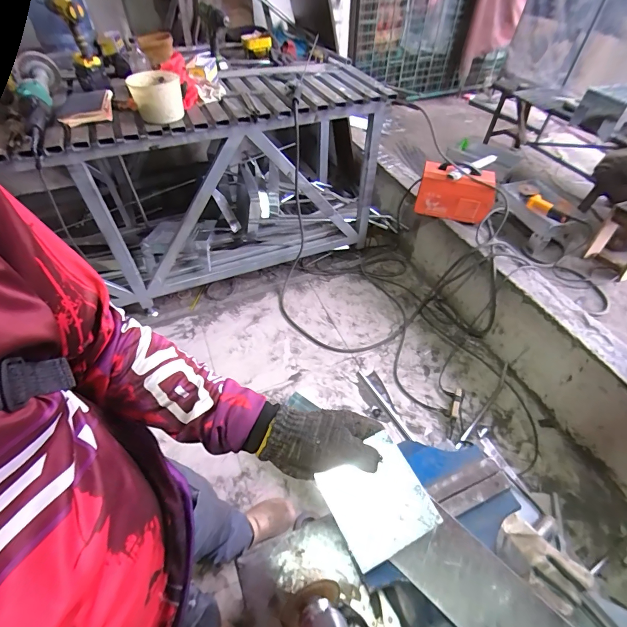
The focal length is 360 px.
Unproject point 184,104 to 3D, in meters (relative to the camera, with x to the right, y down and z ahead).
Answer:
(-0.450, -0.727, 1.244)

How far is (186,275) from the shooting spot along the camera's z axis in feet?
5.561

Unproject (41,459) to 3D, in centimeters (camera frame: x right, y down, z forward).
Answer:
(-18.2, 9.8, 23.9)

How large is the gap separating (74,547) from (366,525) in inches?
10.82

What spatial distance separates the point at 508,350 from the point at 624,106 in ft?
3.976

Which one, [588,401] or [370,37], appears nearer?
[588,401]

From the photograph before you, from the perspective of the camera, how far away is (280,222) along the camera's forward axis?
185.6cm

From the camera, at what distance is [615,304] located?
1.451 meters

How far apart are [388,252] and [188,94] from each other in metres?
1.251

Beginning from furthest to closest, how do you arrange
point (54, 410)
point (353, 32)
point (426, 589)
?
point (353, 32) > point (426, 589) > point (54, 410)

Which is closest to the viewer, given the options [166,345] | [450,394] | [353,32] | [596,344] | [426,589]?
[166,345]

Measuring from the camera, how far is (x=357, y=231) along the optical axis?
193.4cm

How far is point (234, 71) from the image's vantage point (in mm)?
1511

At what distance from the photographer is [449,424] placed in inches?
54.52

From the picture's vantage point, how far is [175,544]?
42.9 cm

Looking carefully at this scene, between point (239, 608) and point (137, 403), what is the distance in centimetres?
100.1

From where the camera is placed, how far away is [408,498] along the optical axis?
1.304 feet

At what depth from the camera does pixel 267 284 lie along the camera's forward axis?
6.256 feet

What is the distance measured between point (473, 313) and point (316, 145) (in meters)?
1.354

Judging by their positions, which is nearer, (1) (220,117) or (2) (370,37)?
(1) (220,117)

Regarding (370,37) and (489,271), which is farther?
(370,37)

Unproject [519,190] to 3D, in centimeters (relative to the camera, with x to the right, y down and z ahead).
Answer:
(102.3, -60.8, 176.9)

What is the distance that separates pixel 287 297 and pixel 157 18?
1.494 m
